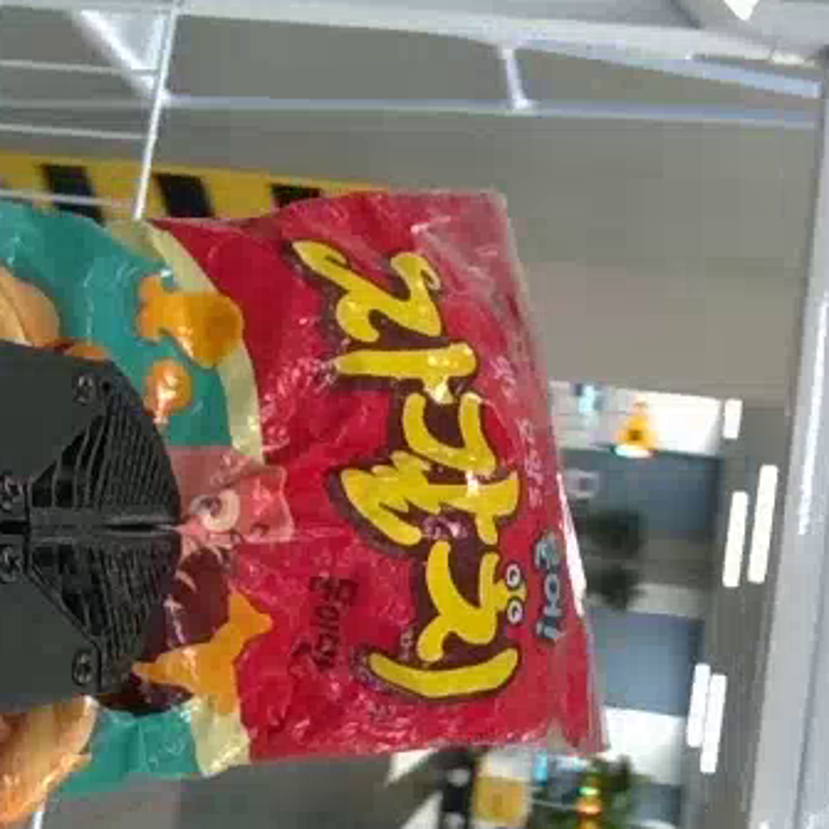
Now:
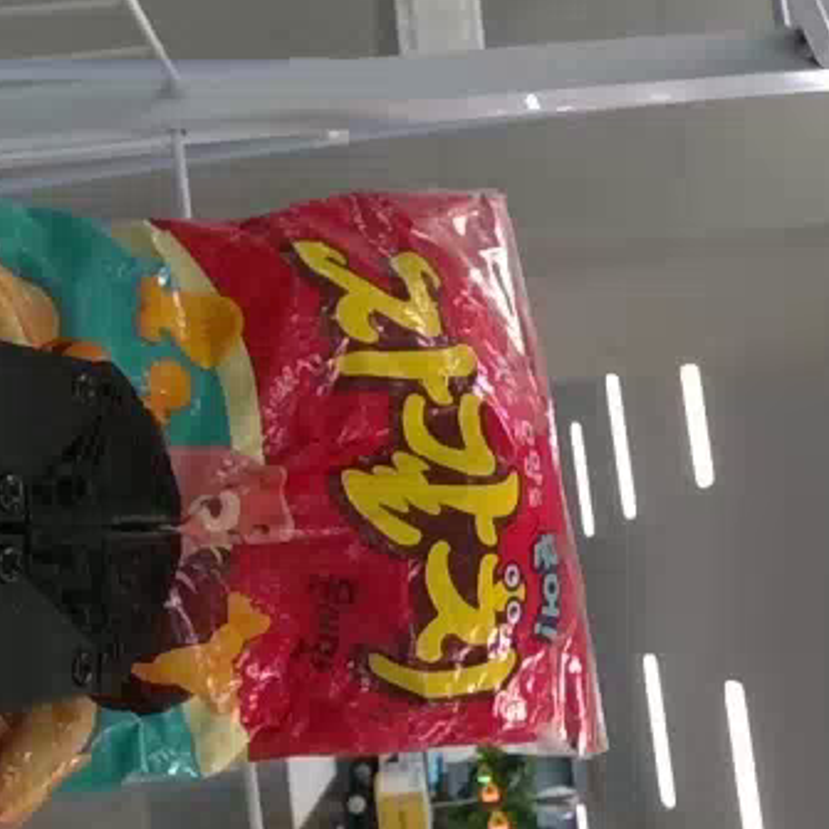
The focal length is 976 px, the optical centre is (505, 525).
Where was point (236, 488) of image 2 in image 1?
moved
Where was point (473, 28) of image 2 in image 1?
hidden
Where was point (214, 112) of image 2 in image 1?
out of view
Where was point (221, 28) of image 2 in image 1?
out of view
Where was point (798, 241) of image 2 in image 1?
out of view
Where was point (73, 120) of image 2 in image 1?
out of view
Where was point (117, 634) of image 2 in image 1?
on the gripper
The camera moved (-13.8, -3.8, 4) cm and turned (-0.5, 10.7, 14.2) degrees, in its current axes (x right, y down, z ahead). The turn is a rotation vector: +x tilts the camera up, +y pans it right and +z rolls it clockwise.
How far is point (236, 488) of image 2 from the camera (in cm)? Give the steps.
Same point in image 1: it moved, so can't triangulate
Estimated depth ~ 20.6 cm
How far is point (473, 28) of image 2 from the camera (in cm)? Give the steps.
Same point in image 1: hidden, so can't triangulate
Estimated depth ~ 134.7 cm
